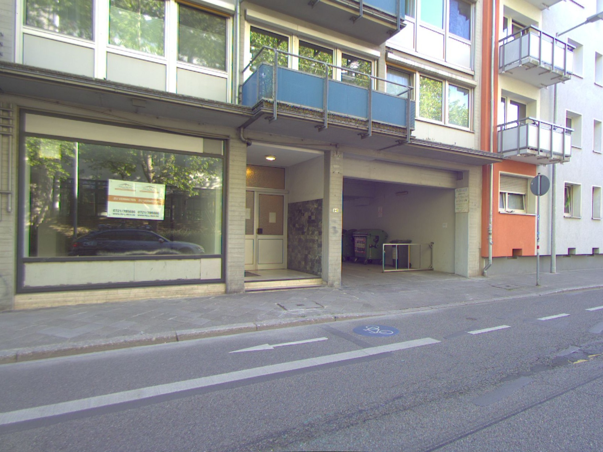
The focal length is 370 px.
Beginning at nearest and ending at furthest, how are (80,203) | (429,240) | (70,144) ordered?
1. (70,144)
2. (429,240)
3. (80,203)

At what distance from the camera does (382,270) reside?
1214cm

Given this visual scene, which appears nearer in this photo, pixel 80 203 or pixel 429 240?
pixel 429 240

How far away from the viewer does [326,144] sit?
9433 millimetres

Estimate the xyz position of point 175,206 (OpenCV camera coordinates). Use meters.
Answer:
(-4.91, -0.73, 14.96)

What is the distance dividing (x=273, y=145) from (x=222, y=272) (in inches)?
125

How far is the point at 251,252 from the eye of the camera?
11.1 metres

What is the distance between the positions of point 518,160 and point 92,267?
43.1 feet

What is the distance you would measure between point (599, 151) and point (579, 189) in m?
2.40

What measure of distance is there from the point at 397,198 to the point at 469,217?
12.1 feet

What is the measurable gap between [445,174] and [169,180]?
31.1 feet

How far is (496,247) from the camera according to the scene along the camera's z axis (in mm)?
12163

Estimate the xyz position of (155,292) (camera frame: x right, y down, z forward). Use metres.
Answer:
(-2.94, 1.29, 7.71)

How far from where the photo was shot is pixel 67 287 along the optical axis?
7127 millimetres

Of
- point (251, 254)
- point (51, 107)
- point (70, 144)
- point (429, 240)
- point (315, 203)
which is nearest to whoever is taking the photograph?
point (51, 107)

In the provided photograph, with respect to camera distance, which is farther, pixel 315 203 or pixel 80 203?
pixel 80 203

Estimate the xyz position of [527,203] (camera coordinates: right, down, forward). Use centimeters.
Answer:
(842, -79, 1327)

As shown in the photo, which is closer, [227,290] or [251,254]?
[227,290]

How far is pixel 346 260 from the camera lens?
50.6ft

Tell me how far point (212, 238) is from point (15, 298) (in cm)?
366

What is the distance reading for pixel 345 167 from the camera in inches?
404

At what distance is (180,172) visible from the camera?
441 inches

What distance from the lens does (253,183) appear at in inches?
439
